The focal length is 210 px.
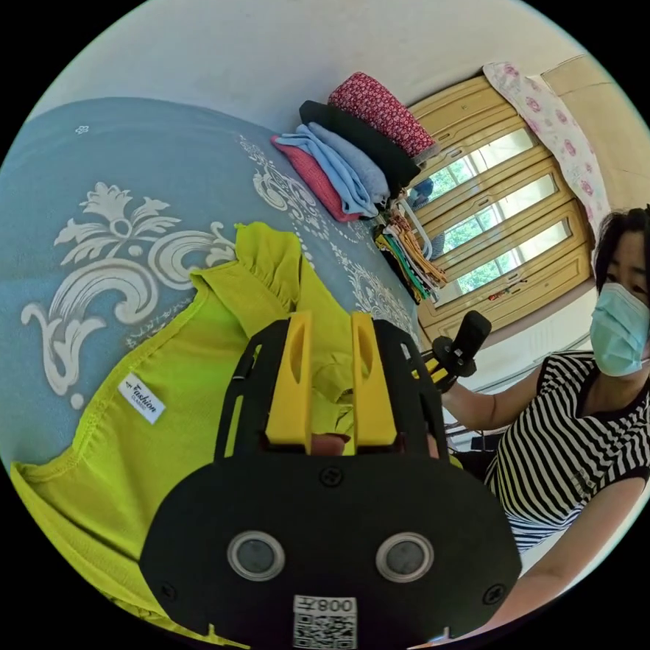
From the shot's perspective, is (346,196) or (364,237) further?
(364,237)

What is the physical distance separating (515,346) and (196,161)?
2497mm

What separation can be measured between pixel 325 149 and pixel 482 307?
5.916ft

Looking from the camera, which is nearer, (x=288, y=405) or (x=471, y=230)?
(x=288, y=405)

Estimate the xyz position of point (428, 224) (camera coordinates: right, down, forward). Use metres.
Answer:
(0.794, -0.773, 1.356)

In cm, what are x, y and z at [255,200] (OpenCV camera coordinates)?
(-14.0, -24.7, 35.7)

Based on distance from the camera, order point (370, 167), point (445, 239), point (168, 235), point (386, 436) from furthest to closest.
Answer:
point (445, 239) > point (370, 167) > point (168, 235) > point (386, 436)

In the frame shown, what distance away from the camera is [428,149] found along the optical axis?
1.416ft

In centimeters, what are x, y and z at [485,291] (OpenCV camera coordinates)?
(139.2, -28.9, 145.6)

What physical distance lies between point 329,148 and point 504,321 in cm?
204.5

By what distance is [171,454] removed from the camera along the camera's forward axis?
4.87 inches

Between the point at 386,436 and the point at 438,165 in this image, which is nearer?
the point at 386,436

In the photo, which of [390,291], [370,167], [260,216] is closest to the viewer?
[260,216]

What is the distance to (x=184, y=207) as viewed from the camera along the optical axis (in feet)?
0.739

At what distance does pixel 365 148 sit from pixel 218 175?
451 millimetres

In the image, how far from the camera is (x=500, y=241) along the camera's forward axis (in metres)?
1.207

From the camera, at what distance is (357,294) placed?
1.741 feet

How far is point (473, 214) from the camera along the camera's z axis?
1.204 metres

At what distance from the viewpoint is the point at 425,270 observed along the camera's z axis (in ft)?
3.075

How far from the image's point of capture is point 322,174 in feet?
1.738

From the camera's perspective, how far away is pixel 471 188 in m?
1.084

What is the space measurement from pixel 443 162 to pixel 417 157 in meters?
1.028

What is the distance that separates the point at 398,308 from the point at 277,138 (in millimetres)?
763
